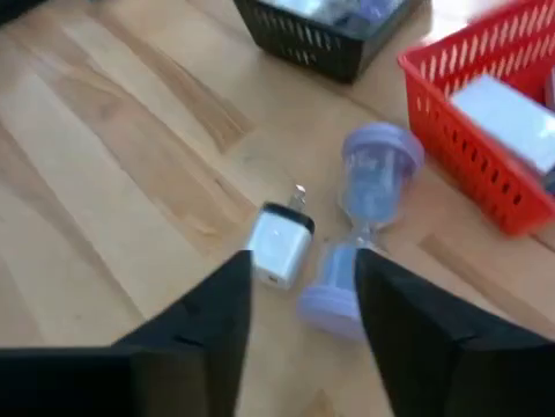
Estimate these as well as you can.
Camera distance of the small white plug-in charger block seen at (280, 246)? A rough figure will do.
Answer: 183 mm
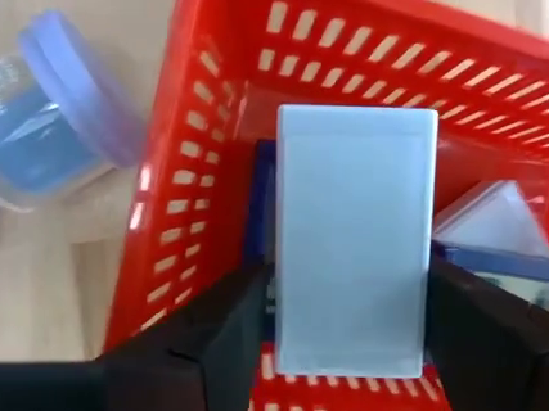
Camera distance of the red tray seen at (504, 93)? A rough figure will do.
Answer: 113 mm
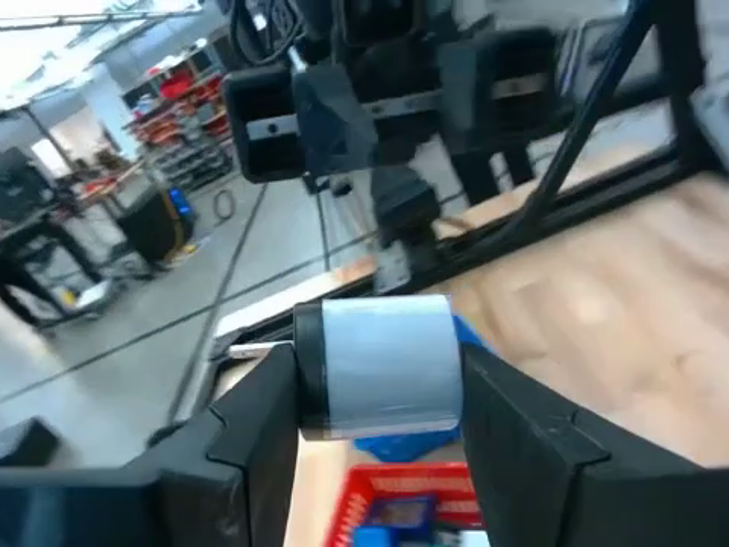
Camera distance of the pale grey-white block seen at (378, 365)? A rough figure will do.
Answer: 98 mm
